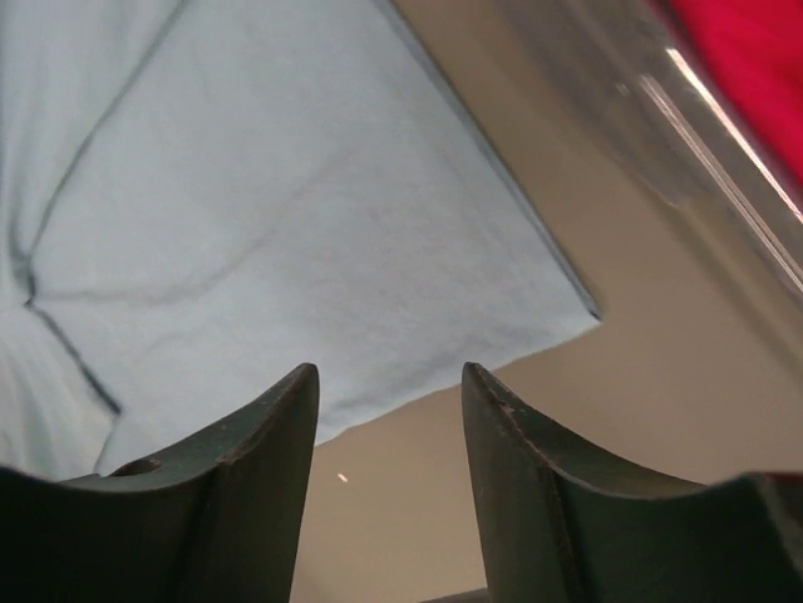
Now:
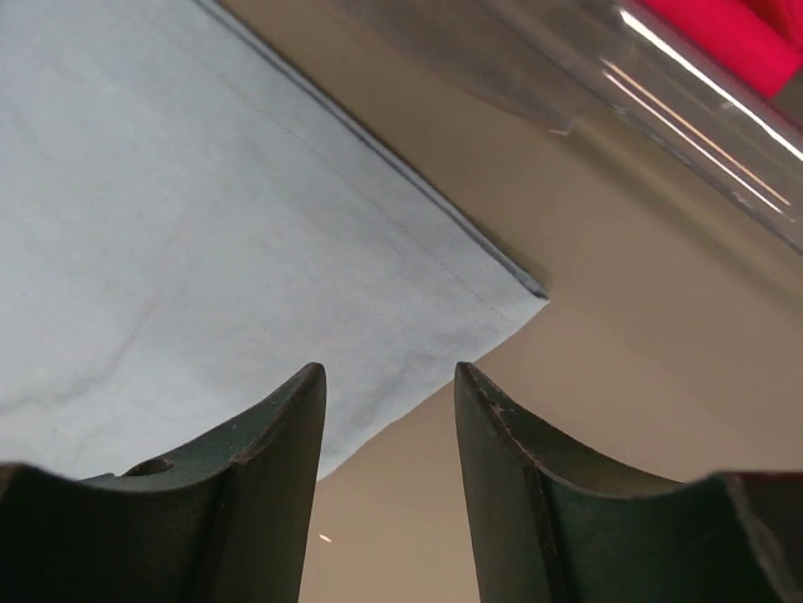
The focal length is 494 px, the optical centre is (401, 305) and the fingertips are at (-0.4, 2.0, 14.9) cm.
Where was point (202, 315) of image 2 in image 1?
[301, 262]
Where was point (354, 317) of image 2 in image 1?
[431, 295]
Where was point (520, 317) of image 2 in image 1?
[574, 329]
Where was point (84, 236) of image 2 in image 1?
[220, 172]
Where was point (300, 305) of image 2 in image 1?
[388, 274]
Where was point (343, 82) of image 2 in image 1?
[484, 105]
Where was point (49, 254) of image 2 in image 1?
[184, 178]
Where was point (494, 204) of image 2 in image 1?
[580, 234]
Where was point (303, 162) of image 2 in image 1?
[430, 159]
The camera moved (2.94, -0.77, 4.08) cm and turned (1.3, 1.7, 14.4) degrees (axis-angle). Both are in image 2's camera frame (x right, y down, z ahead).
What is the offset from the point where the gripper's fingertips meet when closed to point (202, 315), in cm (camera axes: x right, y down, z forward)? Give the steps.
Match in image 1: (301, 262)
Lens distortion: small
Corrected for the turn = (301, 262) rotated by (-1.3, -1.7, -14.4) degrees = (280, 301)
Disparity in x = 280 - 202 = 78 px
Pixels from centre = 280 - 401 = -121 px
Depth = (focal length * move right - pixels from centre * move ahead) / disparity = (494 * 2.94 - (-121) * 4.08) / 78 = (1452.36 - (-493.68)) / 78 = 1946.04 / 78 = 24.9 cm
Right of the camera = (x - centre x) * depth / focal length = (202 - 401) * 24.9 / 494 = -10.0 cm
Down from the camera = (y - centre y) * depth / focal length = (315 - 305) * 24.9 / 494 = 0.5 cm
Offset = (right, down, depth) - fingertips = (-10.0, 0.5, 24.9) - (-0.4, 2.0, 14.9) = (-9.6, -1.5, 10.0) cm
Between the fingers? no
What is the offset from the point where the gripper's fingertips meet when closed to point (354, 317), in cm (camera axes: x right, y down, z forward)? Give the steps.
Match in image 1: (431, 295)
Lens distortion: small
Corrected for the turn = (431, 295) rotated by (-1.3, -1.7, -14.4) degrees = (414, 301)
Disparity in x = 414 - 354 = 60 px
Pixels from centre = 414 - 401 = 13 px
Depth = (focal length * move right - pixels from centre * move ahead) / disparity = (494 * 2.94 - 13 * 4.08) / 60 = (1452.36 - 53.04) / 60 = 1399.32 / 60 = 23.3 cm
Right of the camera = (x - centre x) * depth / focal length = (354 - 401) * 23.3 / 494 = -2.2 cm
Down from the camera = (y - centre y) * depth / focal length = (317 - 305) * 23.3 / 494 = 0.6 cm
Offset = (right, down, depth) - fingertips = (-2.2, 0.6, 23.3) - (-0.4, 2.0, 14.9) = (-1.8, -1.4, 8.4) cm
Between the fingers? no
